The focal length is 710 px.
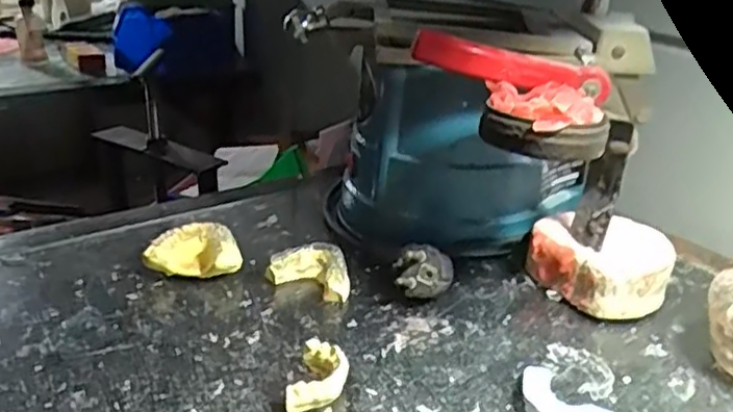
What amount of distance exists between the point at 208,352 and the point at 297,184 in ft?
0.880

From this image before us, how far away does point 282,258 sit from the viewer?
49.6cm

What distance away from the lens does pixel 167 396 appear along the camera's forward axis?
38.3 cm

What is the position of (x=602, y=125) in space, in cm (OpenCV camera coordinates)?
(13.8, -4.7, 41.5)

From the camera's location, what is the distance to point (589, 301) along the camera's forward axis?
0.471 m

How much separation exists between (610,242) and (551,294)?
0.177 ft

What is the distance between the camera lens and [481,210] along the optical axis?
1.793ft

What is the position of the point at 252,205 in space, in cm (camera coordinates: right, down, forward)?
(-10.0, 0.0, 62.4)

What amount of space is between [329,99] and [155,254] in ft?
2.389

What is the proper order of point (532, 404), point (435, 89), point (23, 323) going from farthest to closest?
point (435, 89) > point (23, 323) > point (532, 404)

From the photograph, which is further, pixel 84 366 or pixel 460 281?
pixel 460 281

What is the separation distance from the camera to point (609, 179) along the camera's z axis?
0.469 meters

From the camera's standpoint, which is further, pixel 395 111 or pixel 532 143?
pixel 395 111

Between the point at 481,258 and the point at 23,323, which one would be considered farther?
the point at 481,258

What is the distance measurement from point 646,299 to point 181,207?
1.198ft

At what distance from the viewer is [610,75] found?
49.5 cm

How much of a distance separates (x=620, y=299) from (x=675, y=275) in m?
0.094

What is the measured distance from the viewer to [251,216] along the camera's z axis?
1.958 ft

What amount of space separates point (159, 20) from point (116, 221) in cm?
58.0

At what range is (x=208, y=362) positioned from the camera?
0.412 meters

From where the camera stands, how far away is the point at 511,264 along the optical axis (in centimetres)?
53.5

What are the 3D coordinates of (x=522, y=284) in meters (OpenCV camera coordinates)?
(0.112, 0.057, 0.510)

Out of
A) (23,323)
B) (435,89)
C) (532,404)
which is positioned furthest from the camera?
(435,89)
